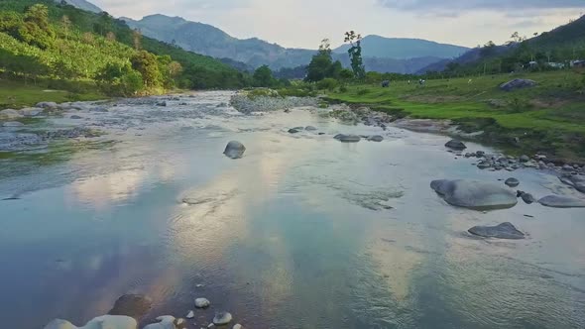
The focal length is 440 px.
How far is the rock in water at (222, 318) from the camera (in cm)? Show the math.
Endpoints: (212, 321), (232, 316)
Actual size: about 41.3 cm
Apparent size = sqrt((232 - 212)^2 + (321 - 316)^2) = 21 px
Depth = focal length * actual size / apparent size = 440 * 41.3 / 21 = 865.3 cm
